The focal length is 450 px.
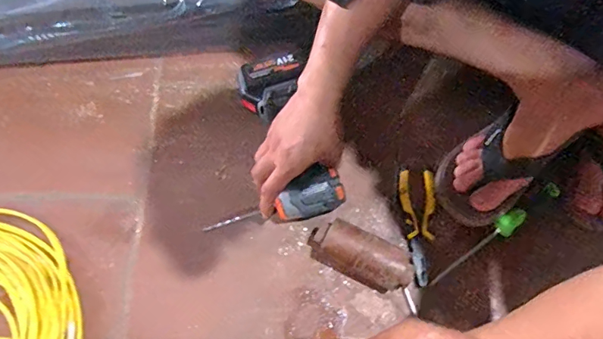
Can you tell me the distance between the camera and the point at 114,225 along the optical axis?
2.137ft

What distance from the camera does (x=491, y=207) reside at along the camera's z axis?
2.013ft

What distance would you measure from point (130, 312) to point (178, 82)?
14.08 inches

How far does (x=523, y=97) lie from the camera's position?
588mm

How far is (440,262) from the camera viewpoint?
610 mm

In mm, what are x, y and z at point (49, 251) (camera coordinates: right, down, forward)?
(-351, 114, 620)

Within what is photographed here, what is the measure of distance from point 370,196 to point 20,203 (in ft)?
1.75

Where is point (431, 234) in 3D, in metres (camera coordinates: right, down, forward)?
(0.182, 0.092, 0.623)

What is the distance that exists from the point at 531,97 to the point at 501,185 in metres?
0.12

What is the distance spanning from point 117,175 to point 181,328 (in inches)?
10.09

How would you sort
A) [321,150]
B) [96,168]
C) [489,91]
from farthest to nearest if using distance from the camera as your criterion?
[96,168] > [489,91] > [321,150]

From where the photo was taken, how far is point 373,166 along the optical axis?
666 millimetres

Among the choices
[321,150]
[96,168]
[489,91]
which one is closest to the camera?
[321,150]

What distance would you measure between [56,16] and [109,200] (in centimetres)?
28.7

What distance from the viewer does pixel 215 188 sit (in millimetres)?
674

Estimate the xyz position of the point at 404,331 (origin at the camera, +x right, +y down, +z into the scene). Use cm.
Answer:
(7.6, 11.9, 32.7)

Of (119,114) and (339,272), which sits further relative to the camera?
(119,114)

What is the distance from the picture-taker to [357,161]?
662 mm

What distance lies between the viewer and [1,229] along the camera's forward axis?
2.088ft

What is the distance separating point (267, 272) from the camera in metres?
0.62

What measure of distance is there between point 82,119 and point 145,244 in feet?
0.77

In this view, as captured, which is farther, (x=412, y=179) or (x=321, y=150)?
(x=412, y=179)

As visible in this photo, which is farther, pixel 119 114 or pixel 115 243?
pixel 119 114
